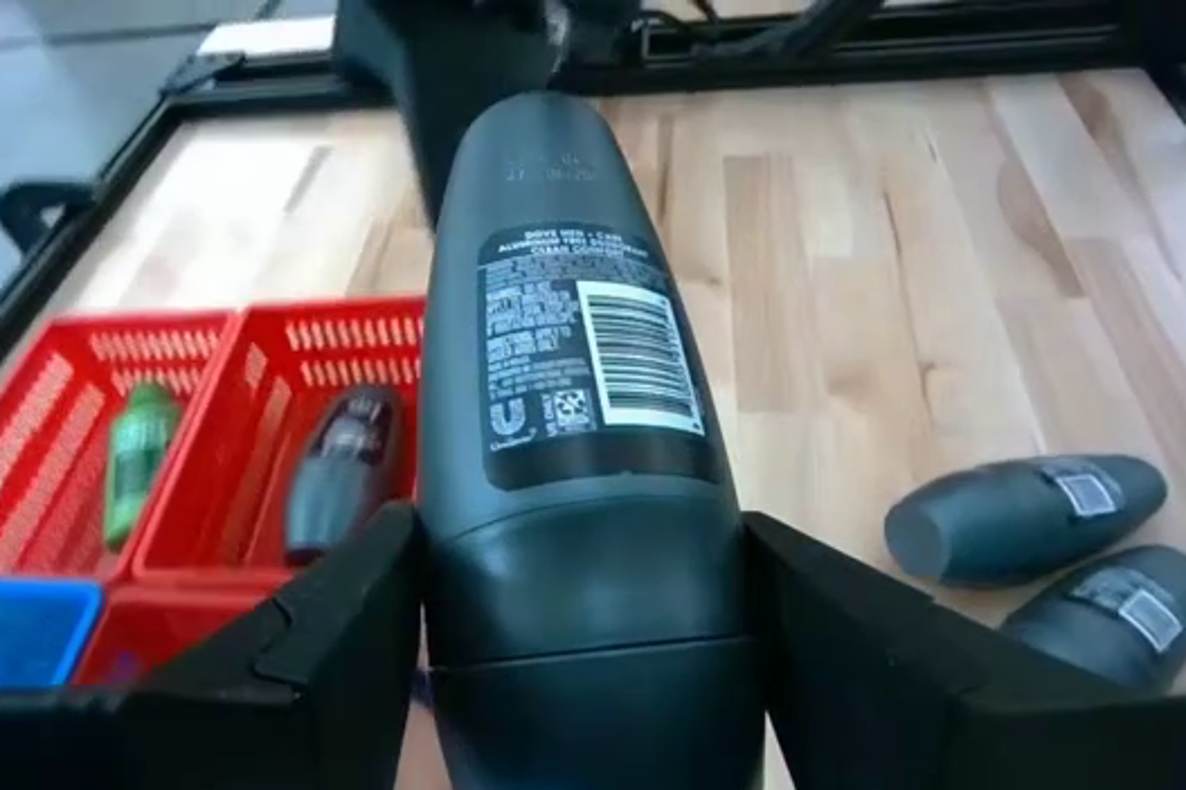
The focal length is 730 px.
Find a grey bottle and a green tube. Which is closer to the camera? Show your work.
Grey bottle: at (338, 460), depth ≈ 32.2 cm
Green tube: at (138, 451), depth ≈ 35.6 cm
Compare the depths: 32.2 < 35.6
Closer to the camera: grey bottle
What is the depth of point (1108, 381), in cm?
34.0
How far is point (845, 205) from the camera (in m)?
0.441
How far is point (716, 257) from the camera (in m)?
0.428
